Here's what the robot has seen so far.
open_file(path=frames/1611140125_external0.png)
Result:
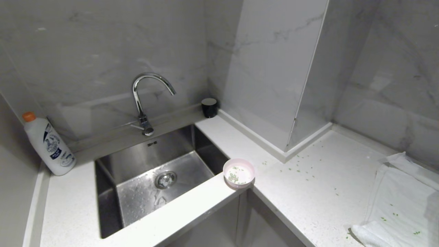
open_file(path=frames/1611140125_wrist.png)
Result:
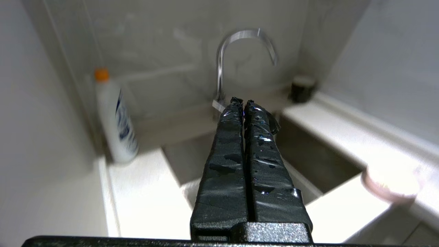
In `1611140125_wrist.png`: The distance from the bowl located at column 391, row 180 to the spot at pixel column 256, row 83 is 56.6 centimetres.
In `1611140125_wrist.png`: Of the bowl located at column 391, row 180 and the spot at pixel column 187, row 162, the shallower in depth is the bowl located at column 391, row 180.
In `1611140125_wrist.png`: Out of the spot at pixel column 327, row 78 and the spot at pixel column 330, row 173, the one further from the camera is the spot at pixel column 327, row 78.
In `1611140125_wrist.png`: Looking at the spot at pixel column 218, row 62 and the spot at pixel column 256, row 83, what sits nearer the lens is the spot at pixel column 218, row 62.
